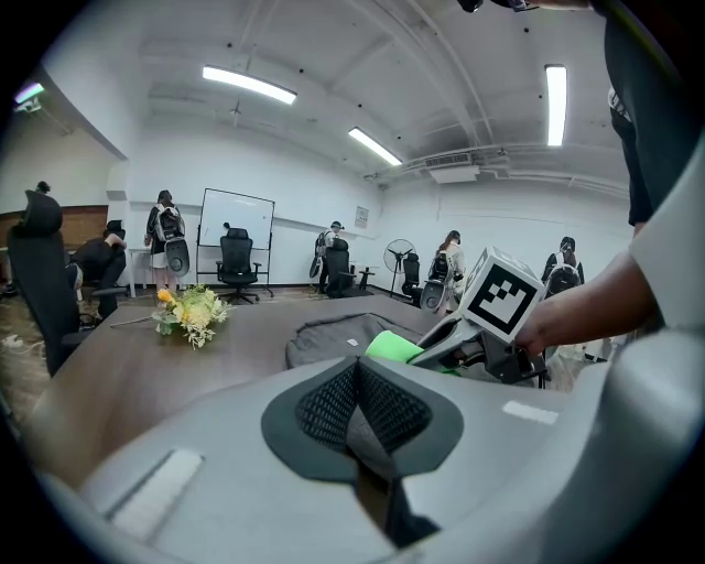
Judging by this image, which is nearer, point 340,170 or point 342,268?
point 342,268

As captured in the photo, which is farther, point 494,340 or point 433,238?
point 433,238

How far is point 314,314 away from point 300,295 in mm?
2670

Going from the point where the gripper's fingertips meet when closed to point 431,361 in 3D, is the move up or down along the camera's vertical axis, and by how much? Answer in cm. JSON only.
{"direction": "down", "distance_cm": 5.6}

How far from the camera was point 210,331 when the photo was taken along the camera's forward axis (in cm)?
31.9

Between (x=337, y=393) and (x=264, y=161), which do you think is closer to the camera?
(x=337, y=393)

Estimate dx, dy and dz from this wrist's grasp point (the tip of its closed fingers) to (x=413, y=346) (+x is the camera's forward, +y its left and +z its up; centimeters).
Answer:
(12.5, -8.3, -5.2)

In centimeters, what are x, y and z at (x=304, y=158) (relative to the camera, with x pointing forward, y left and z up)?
(292.0, 101.6, 246.4)

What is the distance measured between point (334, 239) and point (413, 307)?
5.194ft

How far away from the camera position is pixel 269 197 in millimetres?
2721

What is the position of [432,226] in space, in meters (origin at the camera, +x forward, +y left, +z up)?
(3.484, -1.776, 1.163)

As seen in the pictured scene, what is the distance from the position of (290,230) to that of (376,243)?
7.907ft

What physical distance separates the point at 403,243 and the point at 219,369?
3.67 meters

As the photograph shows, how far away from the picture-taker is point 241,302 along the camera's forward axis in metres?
2.21

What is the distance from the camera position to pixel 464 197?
292.4 cm

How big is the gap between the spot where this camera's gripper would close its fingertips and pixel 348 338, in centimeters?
27.6

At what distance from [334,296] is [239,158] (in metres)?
2.92

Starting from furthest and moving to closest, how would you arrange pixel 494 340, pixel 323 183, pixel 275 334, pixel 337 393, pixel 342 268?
pixel 323 183 > pixel 342 268 > pixel 275 334 > pixel 494 340 > pixel 337 393

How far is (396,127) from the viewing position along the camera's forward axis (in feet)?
7.53

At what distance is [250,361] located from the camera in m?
0.27

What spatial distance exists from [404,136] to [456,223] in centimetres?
201.8

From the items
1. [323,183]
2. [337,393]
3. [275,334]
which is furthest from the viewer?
[323,183]

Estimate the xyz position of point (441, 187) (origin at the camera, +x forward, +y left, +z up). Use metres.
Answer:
(3.278, -1.989, 2.053)

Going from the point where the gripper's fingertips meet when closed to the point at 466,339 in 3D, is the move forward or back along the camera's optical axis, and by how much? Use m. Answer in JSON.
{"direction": "forward", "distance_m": 0.047}

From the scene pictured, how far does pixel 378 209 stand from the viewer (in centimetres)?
449.8

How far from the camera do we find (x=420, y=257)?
3.71 meters

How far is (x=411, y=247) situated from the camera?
3.56 metres
